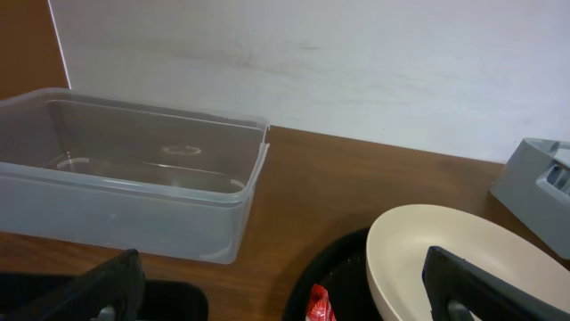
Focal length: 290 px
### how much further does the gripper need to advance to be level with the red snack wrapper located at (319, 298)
approximately 0.099 m

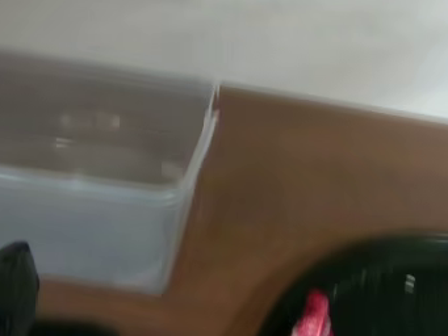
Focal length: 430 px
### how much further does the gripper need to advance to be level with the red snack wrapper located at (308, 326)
approximately 0.092 m

